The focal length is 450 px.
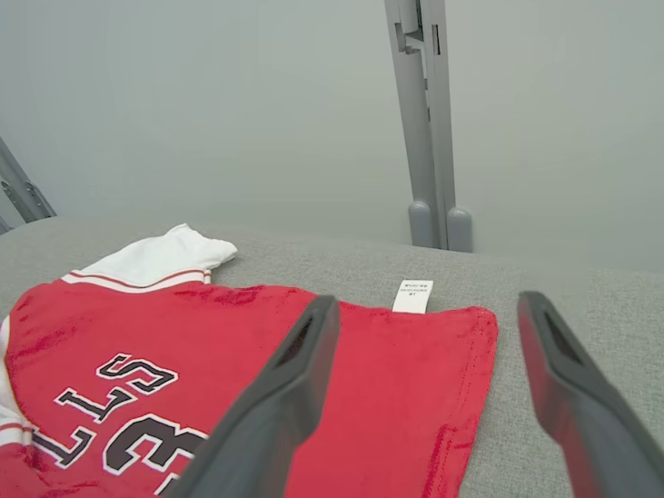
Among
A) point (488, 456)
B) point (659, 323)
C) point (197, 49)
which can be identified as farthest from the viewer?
point (197, 49)

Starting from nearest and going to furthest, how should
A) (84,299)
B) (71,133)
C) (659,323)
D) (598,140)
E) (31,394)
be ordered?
1. (659,323)
2. (31,394)
3. (84,299)
4. (598,140)
5. (71,133)

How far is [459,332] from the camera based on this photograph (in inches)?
12.20

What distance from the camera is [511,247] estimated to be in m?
0.694

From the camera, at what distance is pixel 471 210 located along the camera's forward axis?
0.694 meters

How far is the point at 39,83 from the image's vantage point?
1.000 meters

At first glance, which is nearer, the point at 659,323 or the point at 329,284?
the point at 659,323

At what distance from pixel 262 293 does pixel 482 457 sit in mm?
231

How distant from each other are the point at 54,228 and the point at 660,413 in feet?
2.307

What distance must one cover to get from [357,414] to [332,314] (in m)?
0.202

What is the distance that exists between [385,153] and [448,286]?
1.284 ft

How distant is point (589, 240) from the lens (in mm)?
623

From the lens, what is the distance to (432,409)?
27.2 cm

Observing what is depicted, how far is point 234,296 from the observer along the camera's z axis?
0.409m

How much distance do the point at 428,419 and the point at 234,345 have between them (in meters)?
0.168

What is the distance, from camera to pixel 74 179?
1.160 meters

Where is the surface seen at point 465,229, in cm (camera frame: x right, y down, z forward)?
(22.0, -3.3, 71.3)

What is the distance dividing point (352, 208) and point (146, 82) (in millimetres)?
427

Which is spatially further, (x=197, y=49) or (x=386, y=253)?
(x=197, y=49)

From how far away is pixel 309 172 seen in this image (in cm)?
81.7

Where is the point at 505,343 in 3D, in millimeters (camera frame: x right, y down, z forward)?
(126, 69, 306)

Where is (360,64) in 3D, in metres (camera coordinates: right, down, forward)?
(0.043, -0.265, 0.656)
